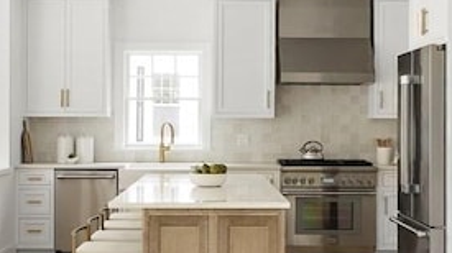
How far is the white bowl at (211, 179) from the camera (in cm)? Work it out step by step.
Endpoints: (191, 178), (226, 178)
Actual size ~ 21.4 cm
Size in pixels = 226 - 191 = 35 px
Focal length ~ 770 px
Depth = focal length * actual size / size in pixels = 770 * 21.4 / 35 = 470.8 cm
